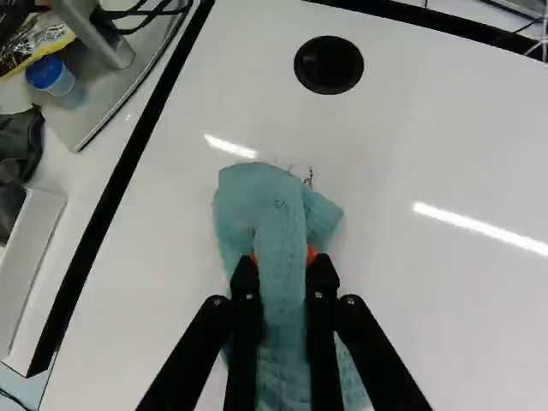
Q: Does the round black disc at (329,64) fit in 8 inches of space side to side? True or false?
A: true
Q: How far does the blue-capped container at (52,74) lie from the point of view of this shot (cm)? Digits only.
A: 29.0
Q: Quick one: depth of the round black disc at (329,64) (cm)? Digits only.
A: 26.0
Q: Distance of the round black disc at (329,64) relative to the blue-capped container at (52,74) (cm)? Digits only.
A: 40.7
